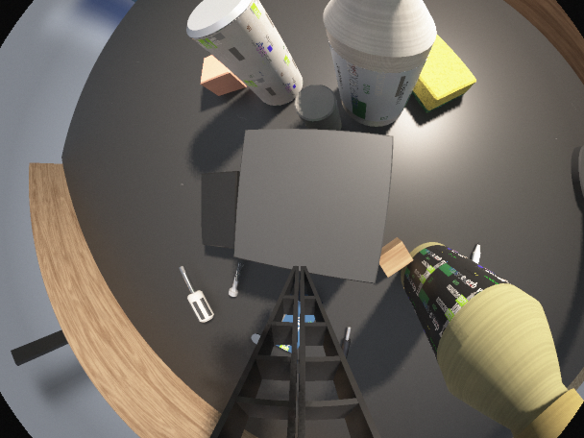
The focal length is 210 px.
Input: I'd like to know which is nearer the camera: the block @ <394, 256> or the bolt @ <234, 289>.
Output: block
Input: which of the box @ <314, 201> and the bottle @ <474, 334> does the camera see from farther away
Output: box
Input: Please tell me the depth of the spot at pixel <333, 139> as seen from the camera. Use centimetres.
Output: 11.2
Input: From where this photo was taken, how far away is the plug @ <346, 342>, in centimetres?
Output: 20.3
